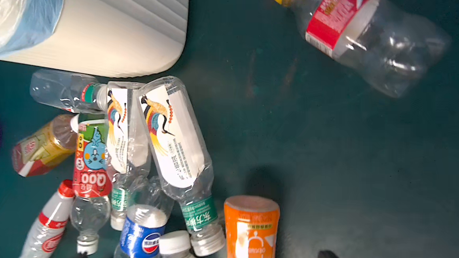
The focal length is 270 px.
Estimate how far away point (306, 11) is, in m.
0.25
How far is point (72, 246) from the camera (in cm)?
49.5
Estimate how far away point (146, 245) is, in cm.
34.8
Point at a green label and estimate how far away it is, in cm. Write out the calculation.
Pixel: (199, 213)
Edge pixels: (185, 219), (215, 209)
Apparent span = sqrt((215 - 185)^2 + (219 - 209)^2) = 32 px
Real span ≈ 3.8 cm
Depth = focal length * real span / apparent span = 270 * 3.8 / 32 = 32.1 cm
